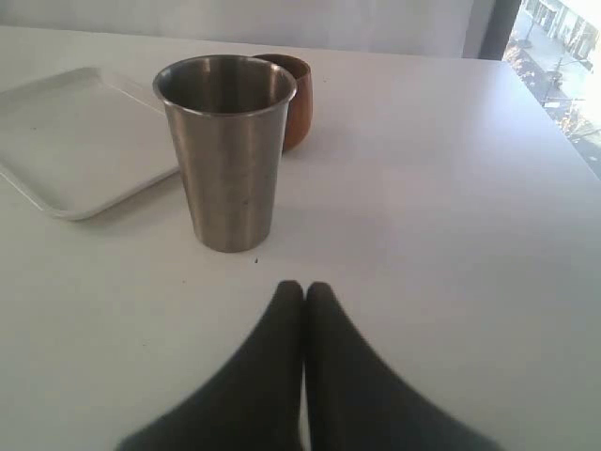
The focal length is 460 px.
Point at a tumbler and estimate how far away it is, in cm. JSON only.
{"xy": [229, 151], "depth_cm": 27.6}
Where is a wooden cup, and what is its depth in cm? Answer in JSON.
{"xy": [300, 113], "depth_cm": 44.0}
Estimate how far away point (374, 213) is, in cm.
39.4
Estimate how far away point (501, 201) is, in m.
0.417
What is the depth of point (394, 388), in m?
0.072
